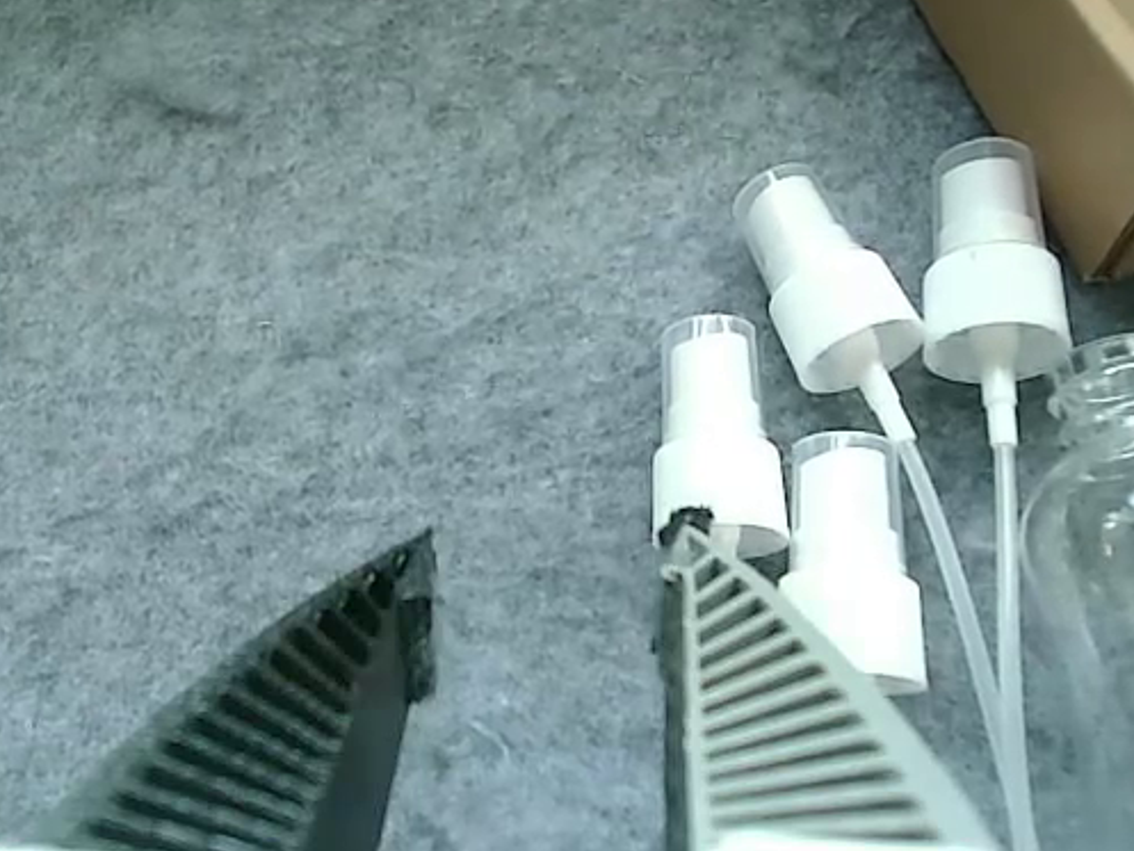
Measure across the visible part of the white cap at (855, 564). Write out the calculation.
Real size ≈ 1.9 cm
Opposite edges: (786, 576), (903, 556)
Size in the image = √((903 − 786)² + (576 − 556)²) = 119 px
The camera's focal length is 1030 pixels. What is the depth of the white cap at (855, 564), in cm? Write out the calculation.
Distance = focal length × real size ÷ size in the image = 1030 × 1.9 ÷ 119 = 16.4 cm
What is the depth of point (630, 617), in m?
0.189
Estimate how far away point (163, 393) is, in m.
0.226
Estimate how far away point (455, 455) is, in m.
0.207
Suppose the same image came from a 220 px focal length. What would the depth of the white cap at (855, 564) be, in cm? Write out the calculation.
Distance = focal length × real size ÷ size in the image = 220 × 1.9 ÷ 119 = 3.5 cm
